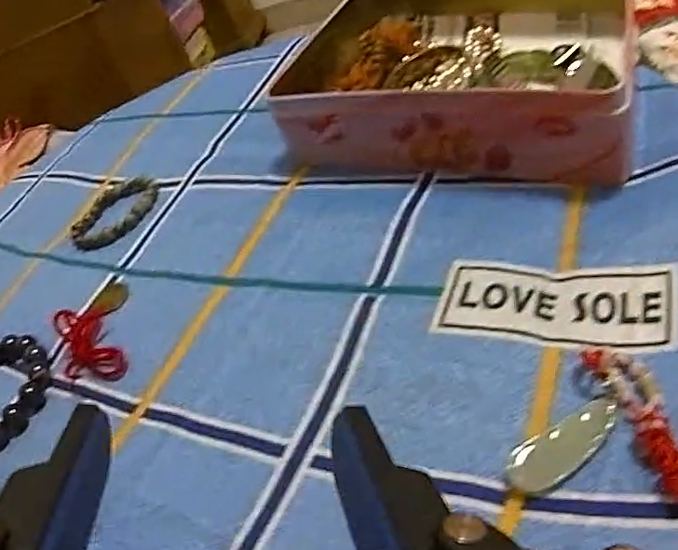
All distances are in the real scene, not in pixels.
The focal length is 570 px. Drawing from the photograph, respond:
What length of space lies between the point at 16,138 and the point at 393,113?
1187mm

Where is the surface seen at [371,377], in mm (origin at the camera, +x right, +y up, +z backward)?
(13, -38, -214)

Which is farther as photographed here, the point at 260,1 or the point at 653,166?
the point at 260,1

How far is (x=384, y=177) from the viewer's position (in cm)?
30.2

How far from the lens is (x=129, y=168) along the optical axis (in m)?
0.393

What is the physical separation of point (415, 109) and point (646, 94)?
0.462 feet

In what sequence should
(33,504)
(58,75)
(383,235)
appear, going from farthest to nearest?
1. (58,75)
2. (383,235)
3. (33,504)

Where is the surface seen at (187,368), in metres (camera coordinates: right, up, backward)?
(-0.066, -0.042, -0.244)

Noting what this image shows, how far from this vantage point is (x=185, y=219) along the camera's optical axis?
12.91 inches

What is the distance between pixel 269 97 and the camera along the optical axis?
307mm

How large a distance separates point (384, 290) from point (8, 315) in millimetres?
232

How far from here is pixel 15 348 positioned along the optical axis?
28.0 centimetres

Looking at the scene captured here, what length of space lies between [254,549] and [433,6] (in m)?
0.358

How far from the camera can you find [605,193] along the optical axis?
24.0 centimetres

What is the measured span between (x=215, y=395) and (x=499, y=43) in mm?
282

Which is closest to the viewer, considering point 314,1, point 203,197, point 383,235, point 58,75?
point 383,235

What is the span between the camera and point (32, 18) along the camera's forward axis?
3.414ft

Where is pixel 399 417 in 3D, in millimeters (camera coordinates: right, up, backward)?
(22, -50, -198)

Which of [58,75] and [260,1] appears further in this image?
[260,1]

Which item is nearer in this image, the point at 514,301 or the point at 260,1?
the point at 514,301

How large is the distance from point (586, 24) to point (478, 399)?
0.875 feet

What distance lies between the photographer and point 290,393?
8.65 inches

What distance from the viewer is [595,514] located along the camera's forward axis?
0.149 meters
